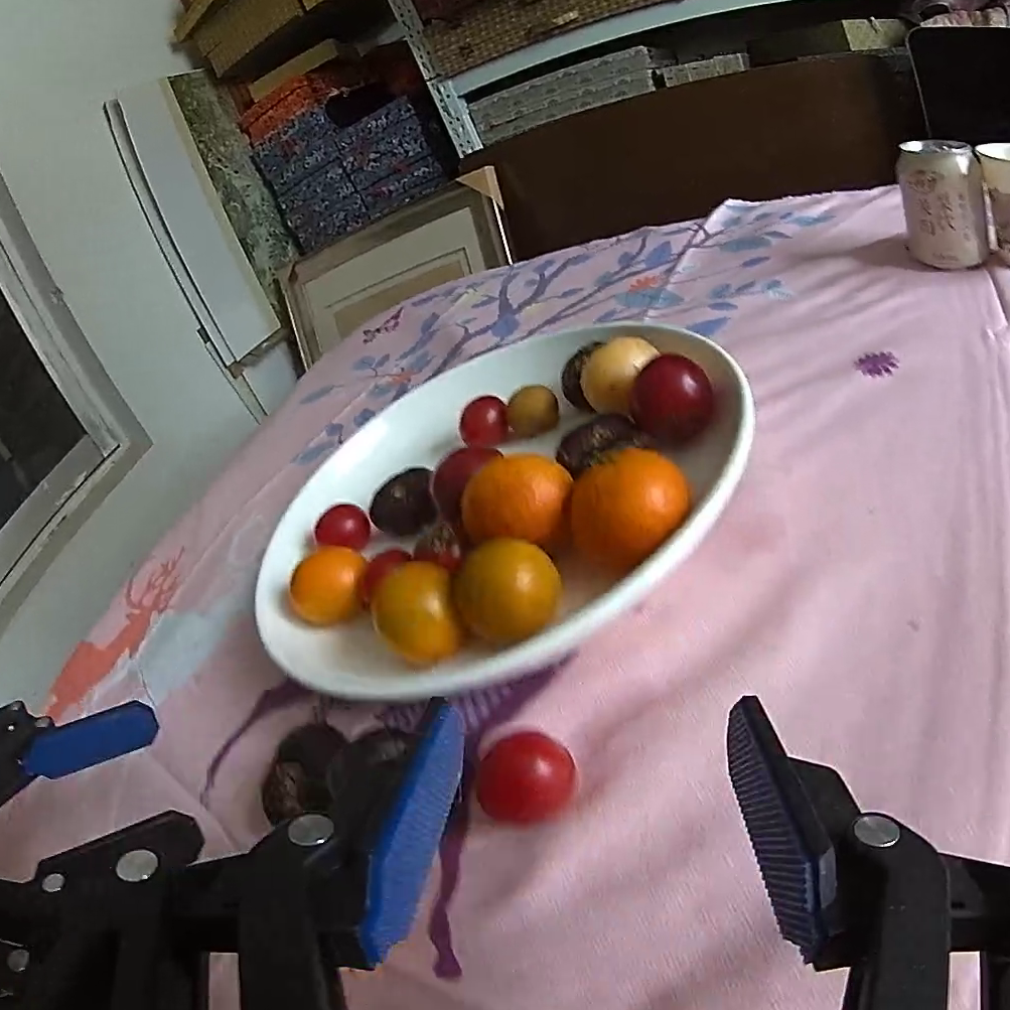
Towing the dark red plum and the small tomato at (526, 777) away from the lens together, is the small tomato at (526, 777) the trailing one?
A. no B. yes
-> B
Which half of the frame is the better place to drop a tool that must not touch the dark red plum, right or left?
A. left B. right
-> A
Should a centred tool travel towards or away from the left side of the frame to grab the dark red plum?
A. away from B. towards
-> A
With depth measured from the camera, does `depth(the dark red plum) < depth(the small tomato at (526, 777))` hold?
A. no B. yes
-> A
